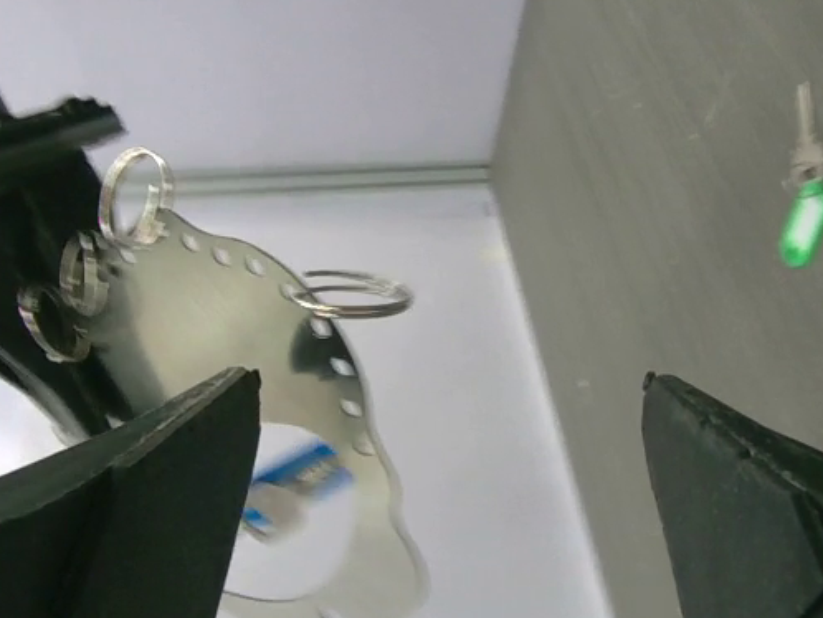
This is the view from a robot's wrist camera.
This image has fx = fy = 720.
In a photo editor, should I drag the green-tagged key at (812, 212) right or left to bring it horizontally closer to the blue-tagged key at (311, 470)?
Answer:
left
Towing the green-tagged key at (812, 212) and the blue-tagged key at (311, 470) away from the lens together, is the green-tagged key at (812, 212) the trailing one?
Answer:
no
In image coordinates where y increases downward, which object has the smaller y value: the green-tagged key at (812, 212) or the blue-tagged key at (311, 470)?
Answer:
the green-tagged key
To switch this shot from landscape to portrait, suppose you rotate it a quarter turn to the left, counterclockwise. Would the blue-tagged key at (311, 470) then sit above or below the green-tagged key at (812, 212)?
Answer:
below
